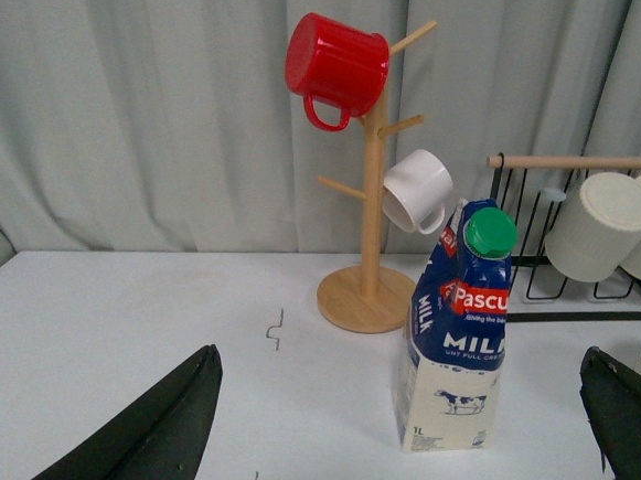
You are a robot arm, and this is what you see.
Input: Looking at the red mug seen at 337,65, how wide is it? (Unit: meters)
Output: 0.087 meters
